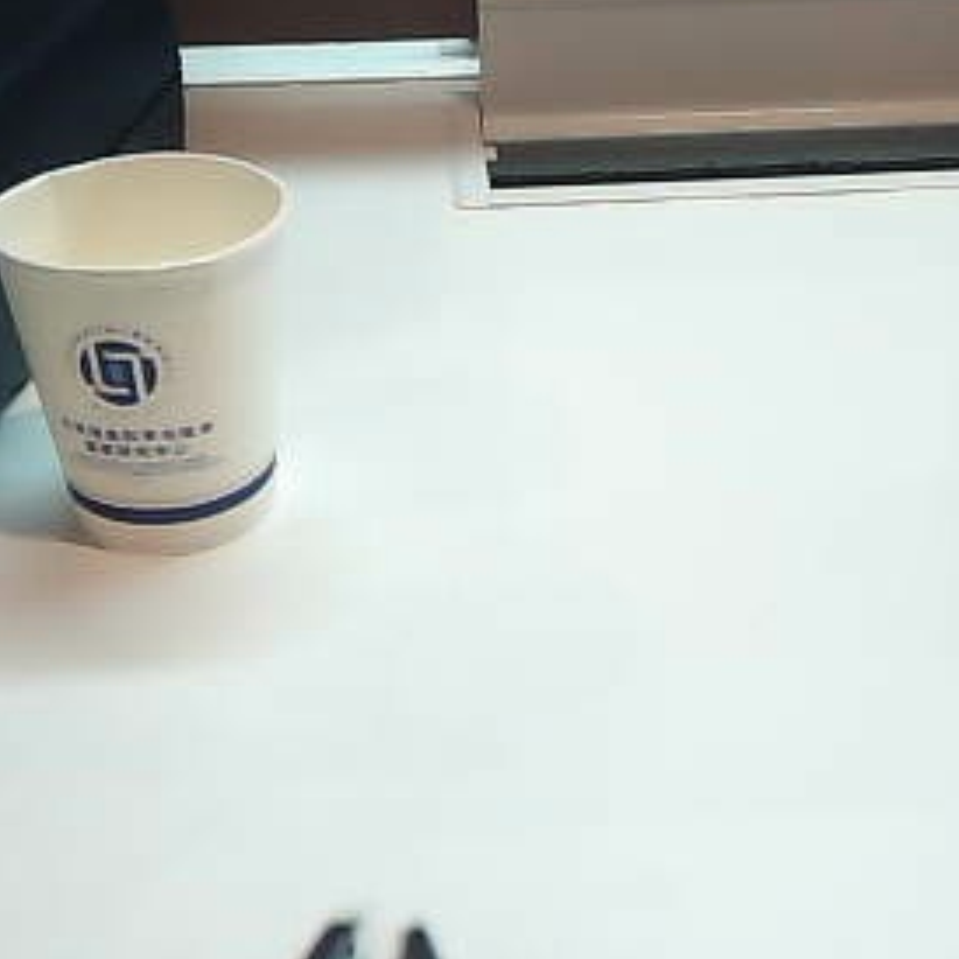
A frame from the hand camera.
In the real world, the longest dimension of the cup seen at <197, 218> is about 4.0 inches.
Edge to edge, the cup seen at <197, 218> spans 2.3 inches.
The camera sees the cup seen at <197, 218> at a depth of 16.4 inches.
